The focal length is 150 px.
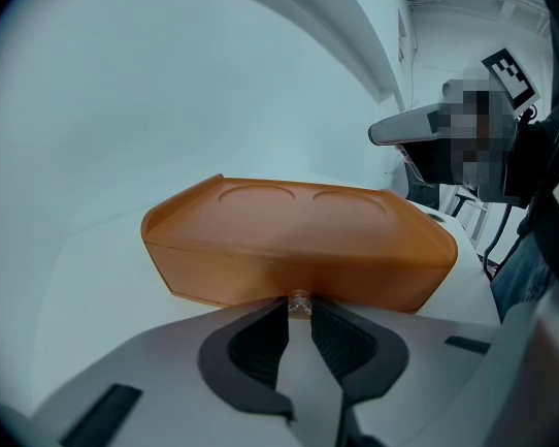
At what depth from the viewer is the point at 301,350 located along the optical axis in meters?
0.101

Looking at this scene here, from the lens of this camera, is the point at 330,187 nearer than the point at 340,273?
No

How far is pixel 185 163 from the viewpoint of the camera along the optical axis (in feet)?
1.102

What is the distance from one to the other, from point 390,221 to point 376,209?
0.022 m

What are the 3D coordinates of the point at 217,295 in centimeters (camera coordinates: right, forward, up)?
(-5.2, 11.8, -5.8)

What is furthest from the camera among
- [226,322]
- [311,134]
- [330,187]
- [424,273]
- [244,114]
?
[311,134]

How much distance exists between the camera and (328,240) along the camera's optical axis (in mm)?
106

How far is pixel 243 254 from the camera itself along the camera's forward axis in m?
0.100

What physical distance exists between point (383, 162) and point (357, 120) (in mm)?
852

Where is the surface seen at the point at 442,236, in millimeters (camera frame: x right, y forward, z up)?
(146, 96, -13)

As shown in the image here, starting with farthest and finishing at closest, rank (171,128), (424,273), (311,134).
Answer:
1. (311,134)
2. (171,128)
3. (424,273)

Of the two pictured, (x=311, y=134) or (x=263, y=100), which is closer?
(x=263, y=100)

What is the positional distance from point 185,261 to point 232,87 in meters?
0.435

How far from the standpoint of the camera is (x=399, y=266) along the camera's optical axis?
89 millimetres

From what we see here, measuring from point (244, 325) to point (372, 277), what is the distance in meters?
0.086

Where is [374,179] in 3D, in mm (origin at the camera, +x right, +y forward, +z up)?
(1001, 1424, 475)

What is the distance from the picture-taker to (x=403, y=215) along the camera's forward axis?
0.130 meters

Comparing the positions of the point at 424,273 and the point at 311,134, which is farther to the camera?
the point at 311,134

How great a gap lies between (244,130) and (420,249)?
1.546 ft

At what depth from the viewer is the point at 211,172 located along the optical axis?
0.393 m

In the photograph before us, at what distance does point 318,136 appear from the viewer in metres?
0.629

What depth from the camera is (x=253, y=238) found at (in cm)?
10.7

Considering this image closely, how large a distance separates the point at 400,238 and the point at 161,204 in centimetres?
19.8
